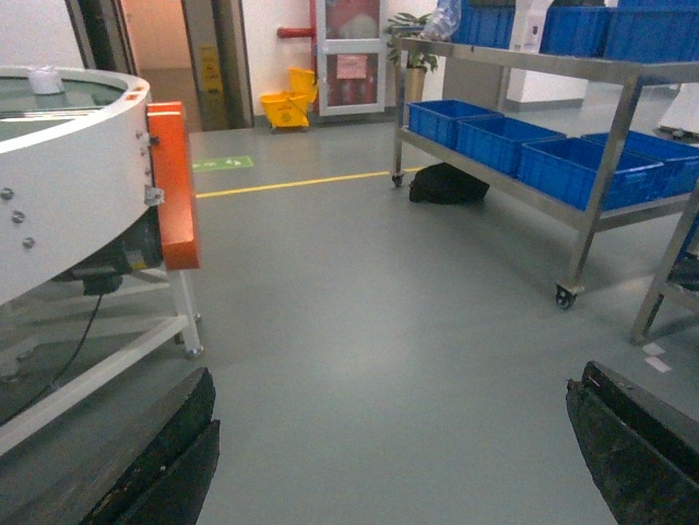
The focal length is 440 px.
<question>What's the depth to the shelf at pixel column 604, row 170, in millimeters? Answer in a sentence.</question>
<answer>The shelf at pixel column 604, row 170 sits 1481 mm from the camera.</answer>
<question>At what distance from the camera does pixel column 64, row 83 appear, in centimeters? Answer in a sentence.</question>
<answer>In this image, the depth of pixel column 64, row 83 is roughly 150.0 cm.</answer>
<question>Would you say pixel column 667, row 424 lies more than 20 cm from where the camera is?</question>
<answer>no</answer>
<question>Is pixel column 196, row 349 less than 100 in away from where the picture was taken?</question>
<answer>yes</answer>
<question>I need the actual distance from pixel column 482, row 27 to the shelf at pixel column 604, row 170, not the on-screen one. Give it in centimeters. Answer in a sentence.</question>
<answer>distance from pixel column 482, row 27 to the shelf at pixel column 604, row 170 is roughly 103.0 cm</answer>
